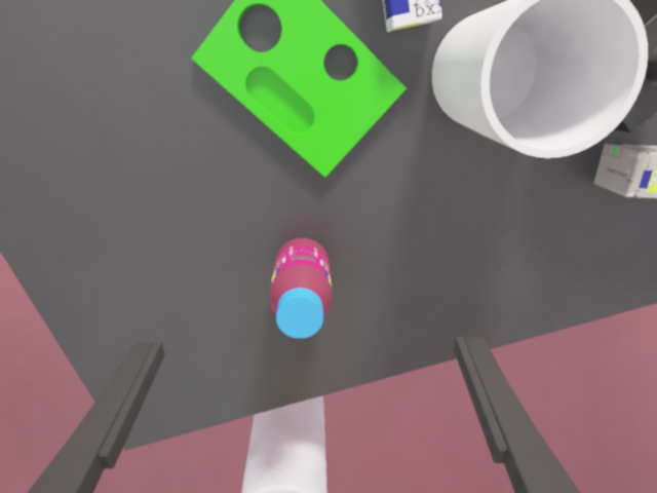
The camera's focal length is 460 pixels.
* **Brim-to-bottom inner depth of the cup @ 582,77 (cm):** 10.6
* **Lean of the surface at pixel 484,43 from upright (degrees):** 0
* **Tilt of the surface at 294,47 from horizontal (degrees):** 0
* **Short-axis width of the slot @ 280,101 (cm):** 2.4
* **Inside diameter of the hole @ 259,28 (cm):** 3.0
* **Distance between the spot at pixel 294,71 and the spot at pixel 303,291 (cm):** 15.1
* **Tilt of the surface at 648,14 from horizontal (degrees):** 89
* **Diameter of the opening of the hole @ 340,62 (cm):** 2.4
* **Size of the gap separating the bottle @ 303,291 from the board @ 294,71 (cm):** 5.4
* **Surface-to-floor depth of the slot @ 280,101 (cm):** 0.7
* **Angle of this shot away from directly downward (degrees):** 22
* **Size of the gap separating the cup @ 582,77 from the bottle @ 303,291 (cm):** 13.7
